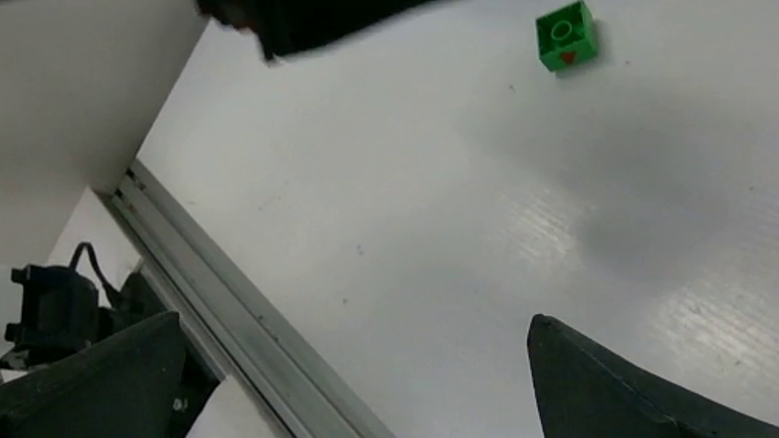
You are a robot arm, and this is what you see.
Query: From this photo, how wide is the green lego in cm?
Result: about 3.5 cm
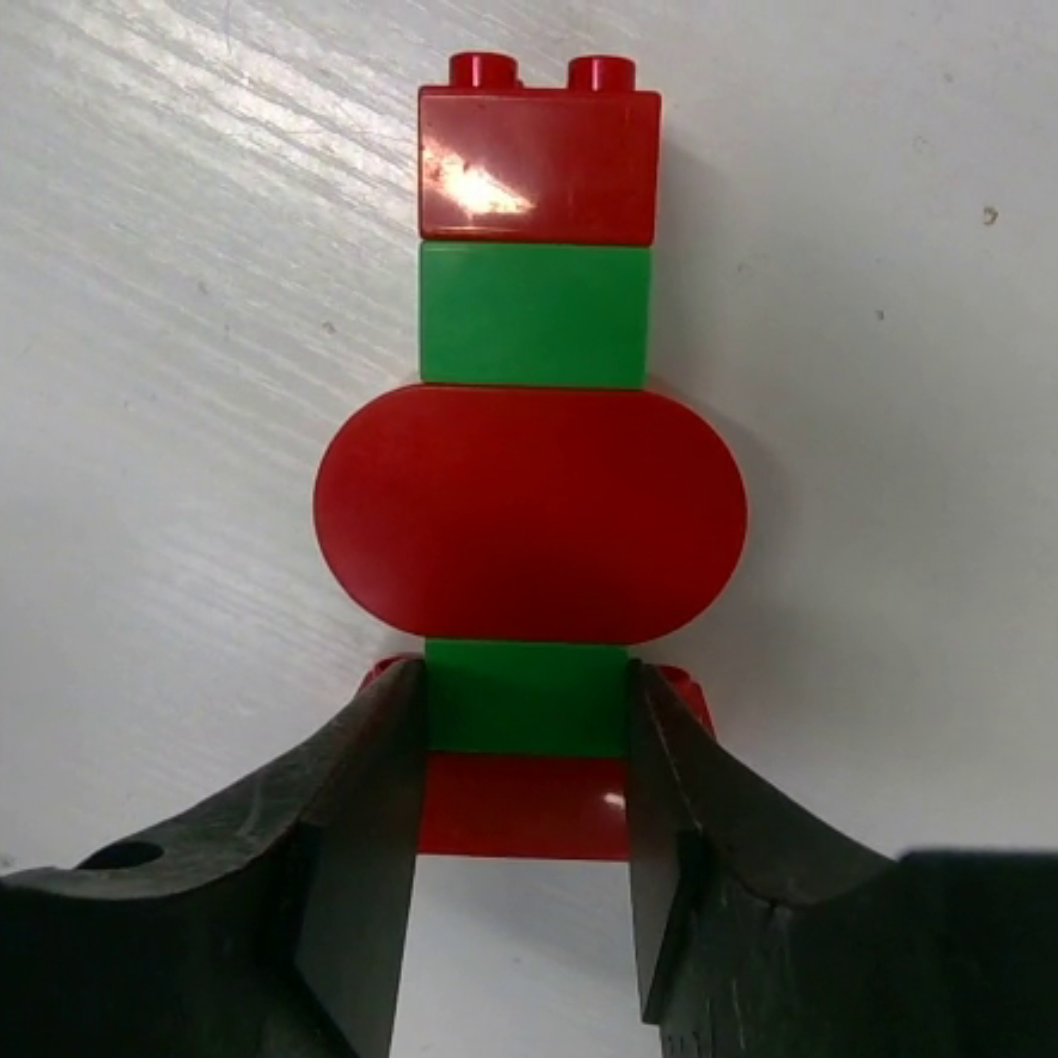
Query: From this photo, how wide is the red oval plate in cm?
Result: about 3.7 cm
